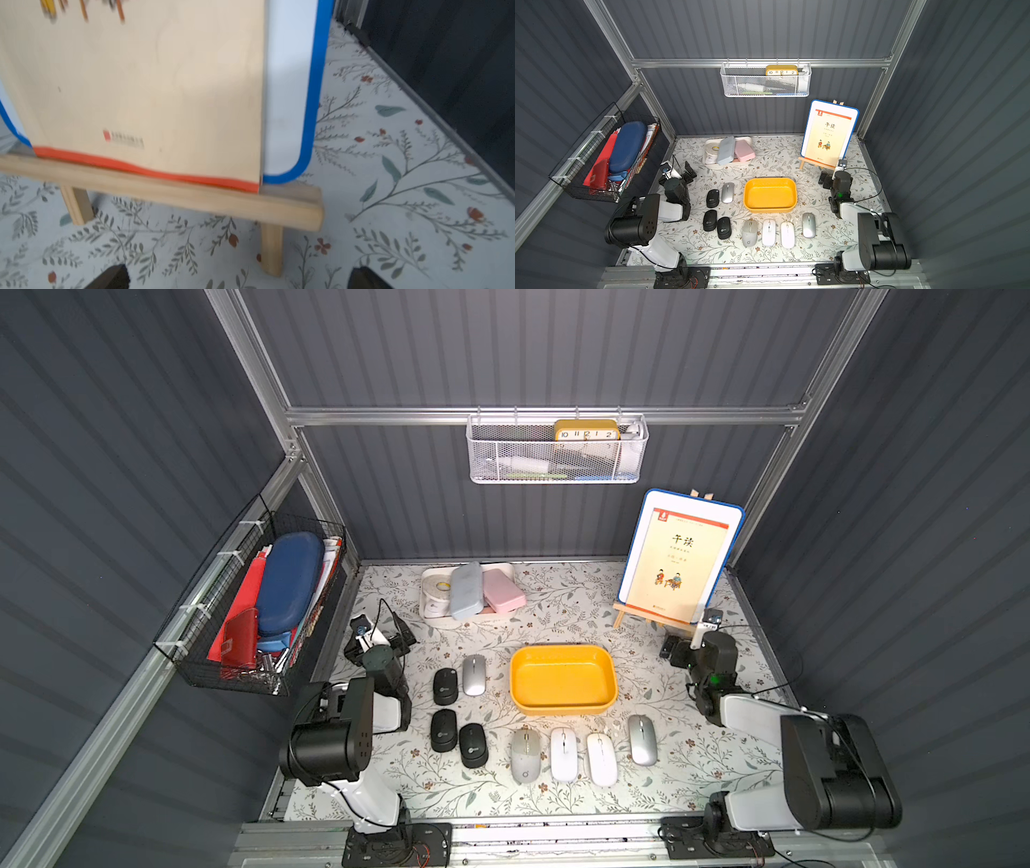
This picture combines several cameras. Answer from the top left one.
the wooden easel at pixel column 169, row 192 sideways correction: 1.7 inches left
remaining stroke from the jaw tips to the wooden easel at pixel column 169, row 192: 2.0 inches
